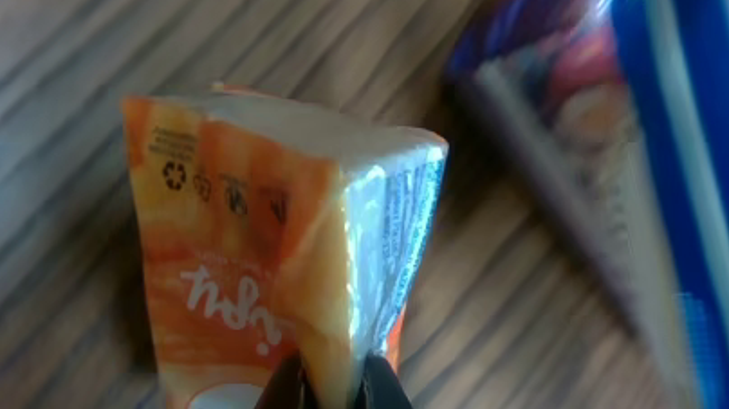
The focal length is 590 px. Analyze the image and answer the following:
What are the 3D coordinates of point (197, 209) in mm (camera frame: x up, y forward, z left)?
(-1, 100, 29)

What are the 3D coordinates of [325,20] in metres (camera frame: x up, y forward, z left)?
(0.050, 0.155, 0.011)

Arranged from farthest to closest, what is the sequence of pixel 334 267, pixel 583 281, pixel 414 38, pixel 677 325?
pixel 583 281 > pixel 414 38 > pixel 677 325 > pixel 334 267

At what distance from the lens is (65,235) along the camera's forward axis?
5.11 inches

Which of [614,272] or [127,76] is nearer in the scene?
[127,76]

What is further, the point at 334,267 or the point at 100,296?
the point at 100,296

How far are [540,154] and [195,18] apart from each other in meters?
0.095

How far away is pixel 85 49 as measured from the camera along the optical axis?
131mm

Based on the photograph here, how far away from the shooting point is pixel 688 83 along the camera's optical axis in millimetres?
111

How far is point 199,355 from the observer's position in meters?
0.111

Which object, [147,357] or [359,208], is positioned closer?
[359,208]

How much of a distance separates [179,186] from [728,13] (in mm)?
102

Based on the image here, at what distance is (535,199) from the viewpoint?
0.183m

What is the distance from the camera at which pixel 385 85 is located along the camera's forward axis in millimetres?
162

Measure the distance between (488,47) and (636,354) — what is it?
117 mm

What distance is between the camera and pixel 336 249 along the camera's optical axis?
83mm

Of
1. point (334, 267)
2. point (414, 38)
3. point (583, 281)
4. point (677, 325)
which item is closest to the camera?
point (334, 267)

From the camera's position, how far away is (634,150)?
12.5 centimetres

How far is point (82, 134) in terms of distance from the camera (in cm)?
13.1

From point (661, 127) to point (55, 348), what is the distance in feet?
0.449

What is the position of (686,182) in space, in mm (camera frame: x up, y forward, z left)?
(4, 117, -63)

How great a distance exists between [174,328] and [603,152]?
10.0 centimetres

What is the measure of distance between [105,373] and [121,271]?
0.93 inches
